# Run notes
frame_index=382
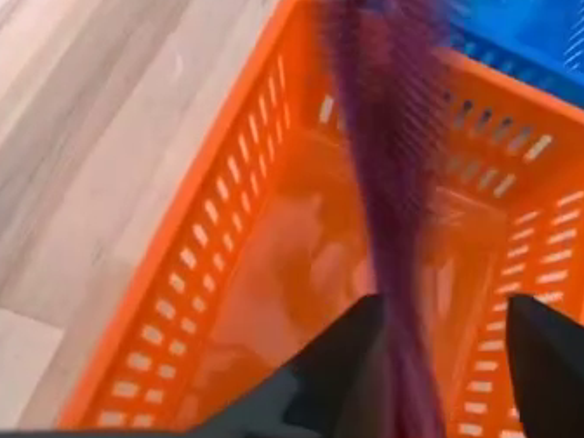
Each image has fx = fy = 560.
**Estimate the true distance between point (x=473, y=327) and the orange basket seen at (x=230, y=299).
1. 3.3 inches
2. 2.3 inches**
1.

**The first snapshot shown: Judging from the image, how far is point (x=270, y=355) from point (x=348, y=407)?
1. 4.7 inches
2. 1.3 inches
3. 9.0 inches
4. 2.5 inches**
1.

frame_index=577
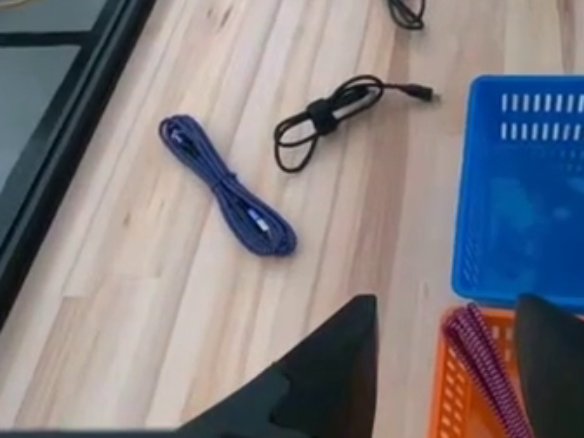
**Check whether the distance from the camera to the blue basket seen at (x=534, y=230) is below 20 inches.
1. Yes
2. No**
1.

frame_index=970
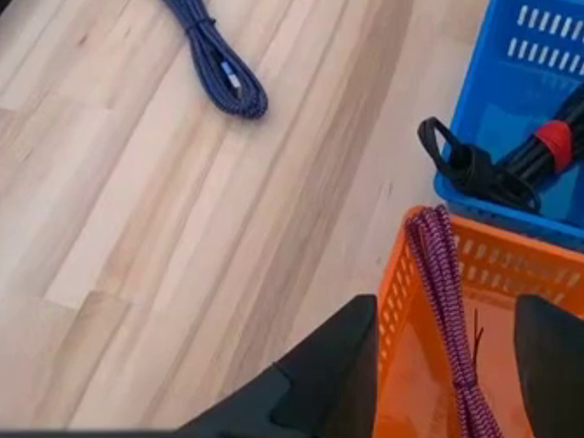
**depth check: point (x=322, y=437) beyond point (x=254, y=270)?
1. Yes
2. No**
2.

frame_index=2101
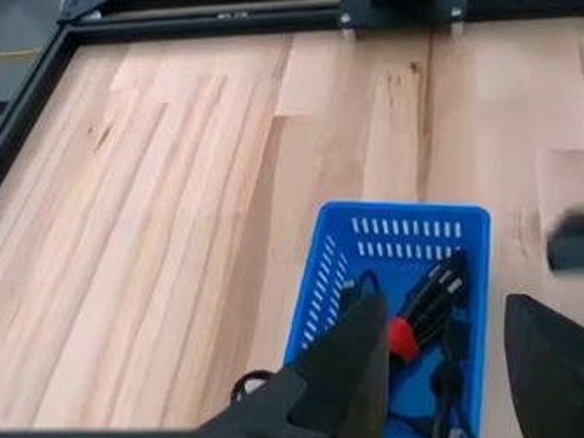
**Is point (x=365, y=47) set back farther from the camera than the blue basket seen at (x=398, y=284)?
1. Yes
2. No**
1.

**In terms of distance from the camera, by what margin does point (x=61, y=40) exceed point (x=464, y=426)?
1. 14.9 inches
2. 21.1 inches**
1.

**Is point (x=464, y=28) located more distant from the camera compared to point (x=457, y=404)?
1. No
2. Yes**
2.

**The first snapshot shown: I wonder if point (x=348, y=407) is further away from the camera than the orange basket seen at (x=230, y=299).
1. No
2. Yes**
1.

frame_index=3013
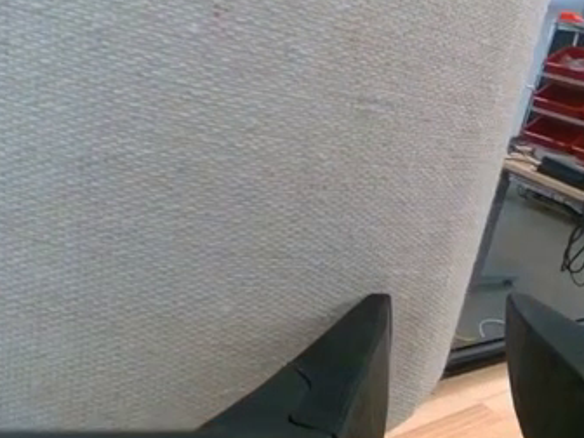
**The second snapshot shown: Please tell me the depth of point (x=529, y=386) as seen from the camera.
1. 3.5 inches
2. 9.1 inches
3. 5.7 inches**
1.

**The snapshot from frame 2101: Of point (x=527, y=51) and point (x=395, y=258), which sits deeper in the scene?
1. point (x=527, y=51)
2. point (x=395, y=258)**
1.

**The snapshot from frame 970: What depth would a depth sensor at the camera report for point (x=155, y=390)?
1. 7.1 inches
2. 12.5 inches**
2.

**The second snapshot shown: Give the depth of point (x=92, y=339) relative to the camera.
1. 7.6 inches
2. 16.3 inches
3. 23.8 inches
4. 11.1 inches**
2.

